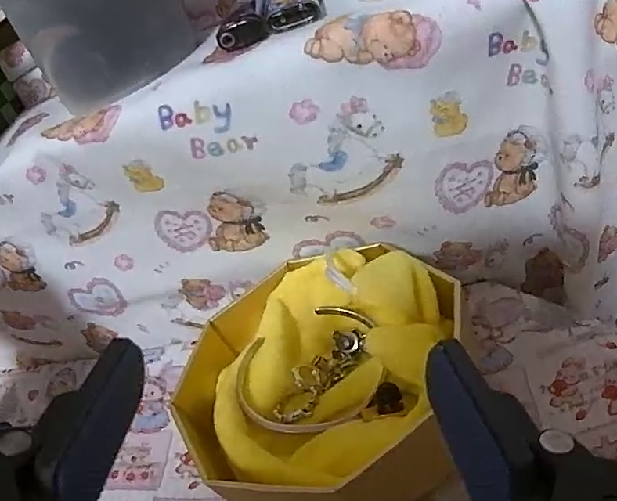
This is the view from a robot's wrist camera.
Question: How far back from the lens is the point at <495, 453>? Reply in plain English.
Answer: Approximately 8 cm.

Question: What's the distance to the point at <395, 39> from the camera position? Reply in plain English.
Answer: Looks like 16 cm.

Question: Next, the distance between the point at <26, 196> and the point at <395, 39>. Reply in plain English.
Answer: Looks like 18 cm.

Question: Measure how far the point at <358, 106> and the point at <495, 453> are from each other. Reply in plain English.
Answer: Approximately 13 cm.

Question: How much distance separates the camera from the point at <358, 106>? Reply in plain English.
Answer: Maybe 17 cm.

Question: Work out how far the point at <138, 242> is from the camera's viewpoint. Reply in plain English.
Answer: Approximately 23 cm.

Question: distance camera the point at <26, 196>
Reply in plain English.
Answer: The camera is 21 cm from the point at <26, 196>.

